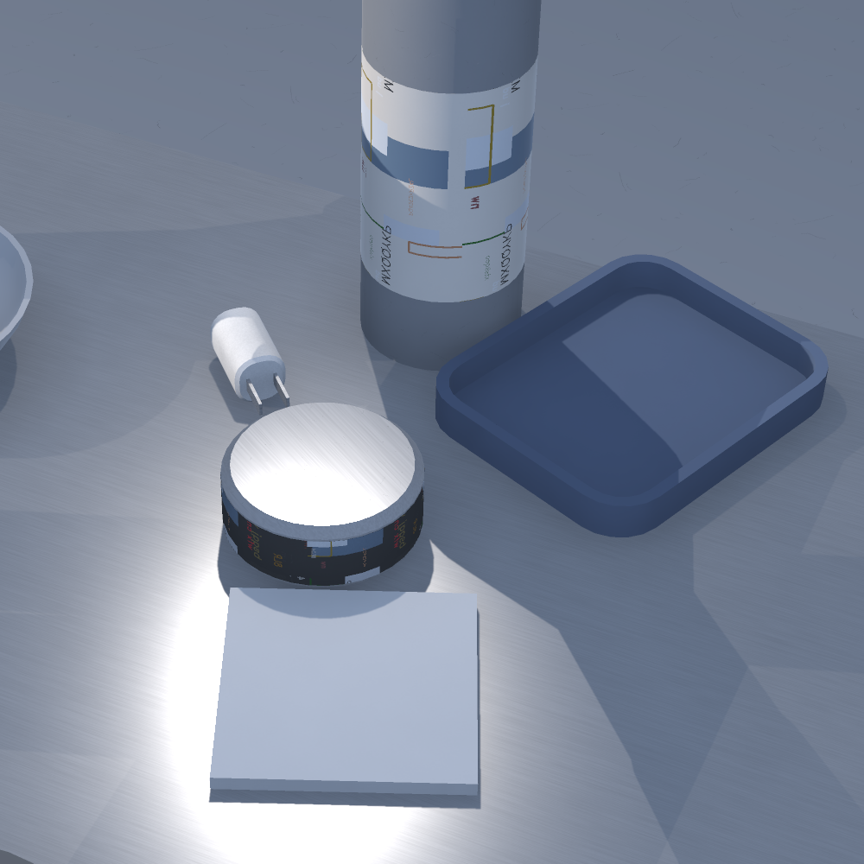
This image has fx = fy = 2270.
So how far away from us is the tile at pixel (x=348, y=692) in this picture?
Answer: 88.5 centimeters.
Estimate how far the tile at pixel (x=348, y=692) lies from the tray at pixel (x=630, y=393) in the physical scene.
Answer: 22.5 centimeters.
Please tell me the depth of the tray at pixel (x=630, y=393) as seen from the camera.
Answer: 103.1 centimeters.
